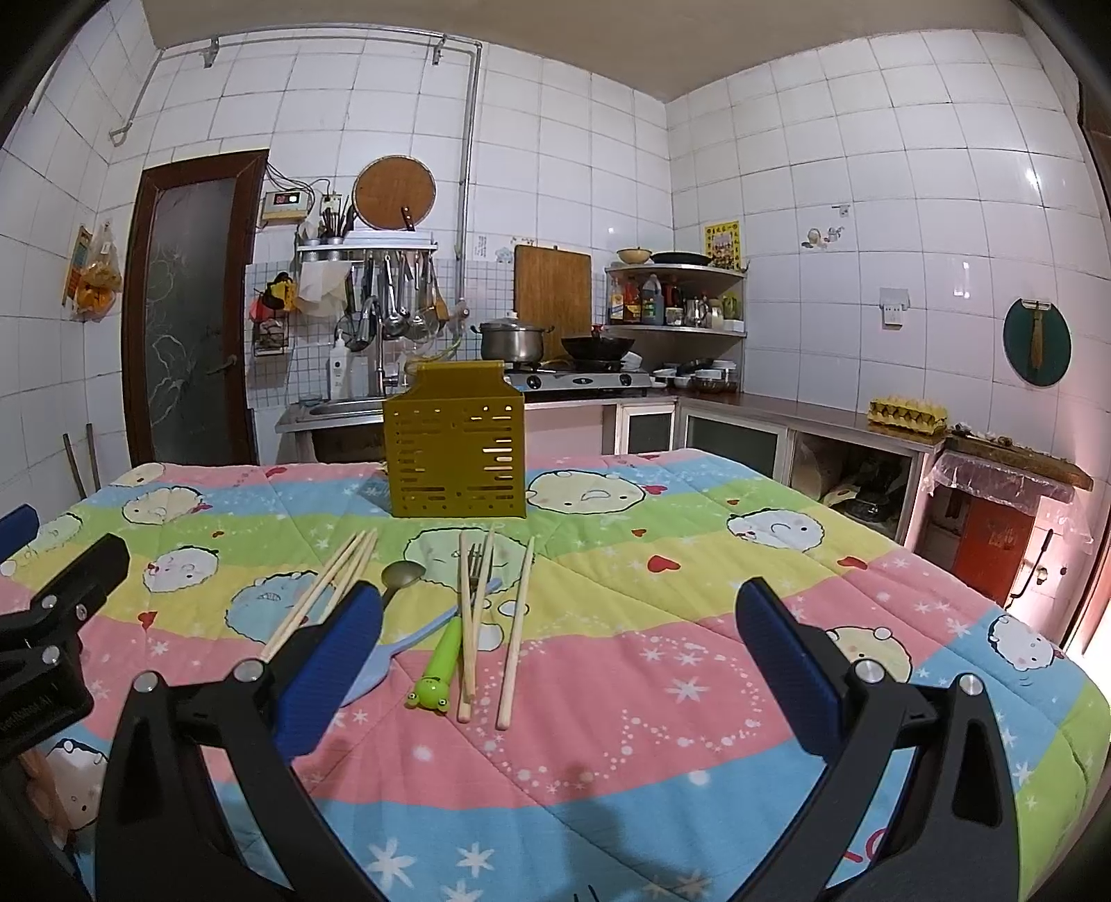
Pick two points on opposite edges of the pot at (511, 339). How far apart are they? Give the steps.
Actual span ~ 26.9 cm
Opposite edges: (474, 332), (543, 341)
Span in the image = sqrt((543 - 474)**2 + (341 - 332)**2) = 70 px
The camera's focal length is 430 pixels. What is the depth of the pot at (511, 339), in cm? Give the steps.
Depth = focal length * actual span / span in the image = 430 * 26.9 / 70 = 165.2 cm
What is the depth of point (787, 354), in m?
1.84
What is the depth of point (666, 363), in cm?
237.3
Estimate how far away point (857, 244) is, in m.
1.38
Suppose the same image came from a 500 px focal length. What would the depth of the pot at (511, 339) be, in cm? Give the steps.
Depth = focal length * actual span / span in the image = 500 * 26.9 / 70 = 192.1 cm
